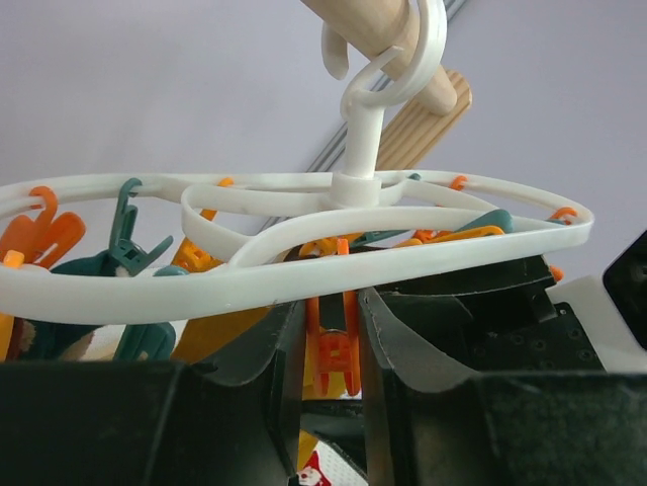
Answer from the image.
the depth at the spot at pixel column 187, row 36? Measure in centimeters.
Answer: 46 cm
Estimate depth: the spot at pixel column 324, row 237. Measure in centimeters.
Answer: 16 cm
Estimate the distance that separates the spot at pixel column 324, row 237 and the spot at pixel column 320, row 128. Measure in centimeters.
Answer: 68 cm
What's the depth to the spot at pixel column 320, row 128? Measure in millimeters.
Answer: 804 mm
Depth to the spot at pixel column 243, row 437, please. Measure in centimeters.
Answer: 6 cm
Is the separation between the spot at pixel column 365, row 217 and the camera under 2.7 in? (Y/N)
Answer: N
